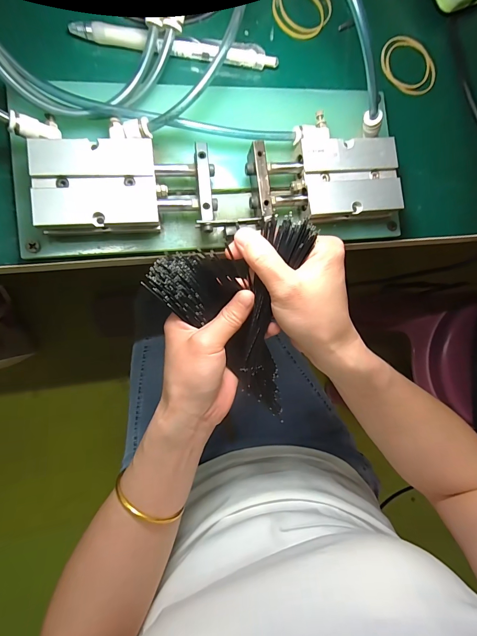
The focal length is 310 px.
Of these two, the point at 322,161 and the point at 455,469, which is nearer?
the point at 322,161

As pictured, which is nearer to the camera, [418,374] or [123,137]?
[123,137]

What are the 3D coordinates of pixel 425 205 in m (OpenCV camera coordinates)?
(0.161, -0.097, 0.267)

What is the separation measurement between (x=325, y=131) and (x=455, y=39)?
0.601ft

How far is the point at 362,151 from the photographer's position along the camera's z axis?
22.7 centimetres

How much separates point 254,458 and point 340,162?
0.334m

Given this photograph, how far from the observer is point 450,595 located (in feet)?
0.552

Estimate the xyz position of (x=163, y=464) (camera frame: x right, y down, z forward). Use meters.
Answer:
(-0.055, 0.107, 0.227)

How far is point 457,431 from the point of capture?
260 millimetres

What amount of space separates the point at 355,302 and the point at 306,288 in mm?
785

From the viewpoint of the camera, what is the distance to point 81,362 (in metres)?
0.939

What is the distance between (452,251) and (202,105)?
272 millimetres

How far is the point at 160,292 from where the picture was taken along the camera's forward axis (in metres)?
0.232

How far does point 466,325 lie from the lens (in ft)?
1.998

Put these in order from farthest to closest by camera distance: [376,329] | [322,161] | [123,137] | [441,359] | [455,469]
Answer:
[376,329], [441,359], [455,469], [322,161], [123,137]

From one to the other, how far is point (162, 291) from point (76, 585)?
0.724ft

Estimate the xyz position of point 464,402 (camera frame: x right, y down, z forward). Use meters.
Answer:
(0.437, 0.164, 0.599)

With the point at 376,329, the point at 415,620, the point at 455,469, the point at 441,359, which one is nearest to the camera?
the point at 415,620

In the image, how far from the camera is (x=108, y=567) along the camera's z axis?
0.730 ft

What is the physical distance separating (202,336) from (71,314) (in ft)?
2.679

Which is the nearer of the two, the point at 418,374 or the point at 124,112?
the point at 124,112

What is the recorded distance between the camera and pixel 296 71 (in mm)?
253

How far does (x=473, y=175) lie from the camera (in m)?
0.270
